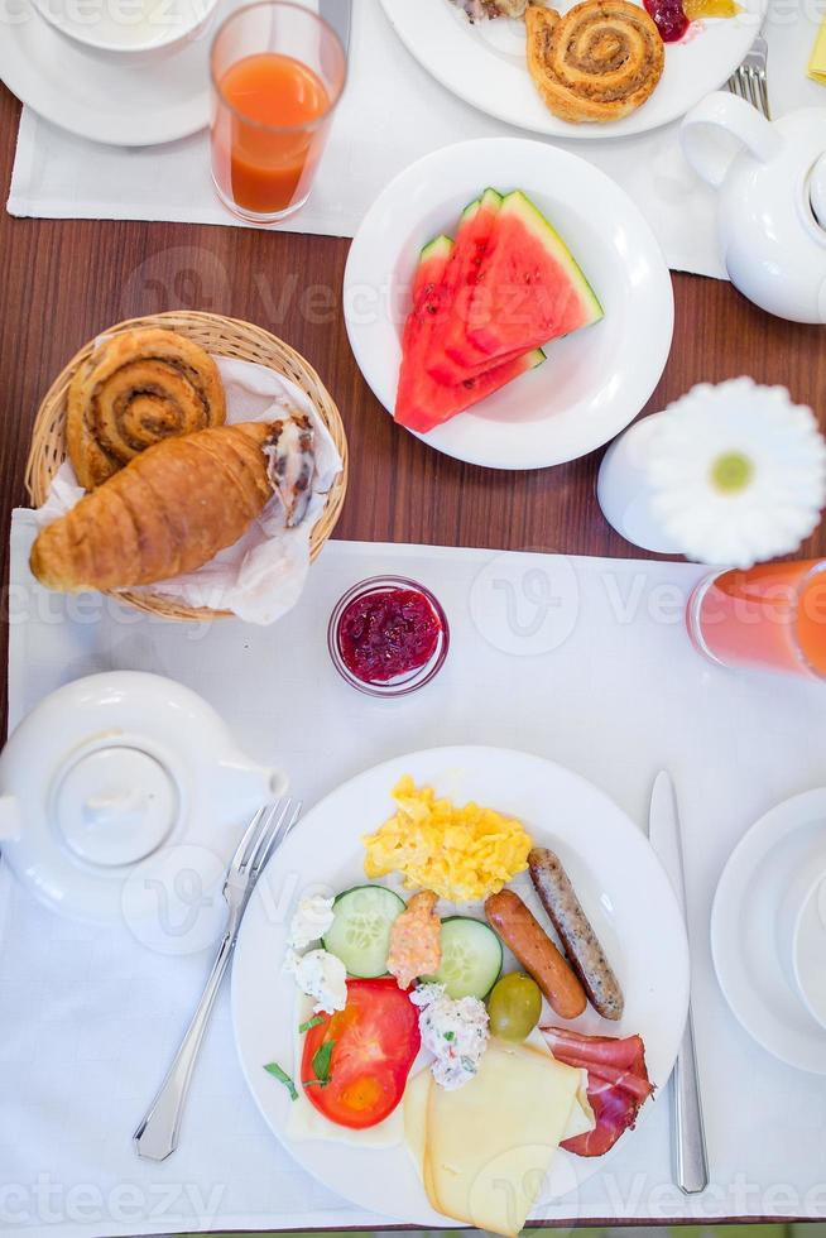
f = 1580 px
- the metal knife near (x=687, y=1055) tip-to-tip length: 233 millimetres
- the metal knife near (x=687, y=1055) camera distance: 874 millimetres
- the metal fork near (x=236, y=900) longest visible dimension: 205 millimetres
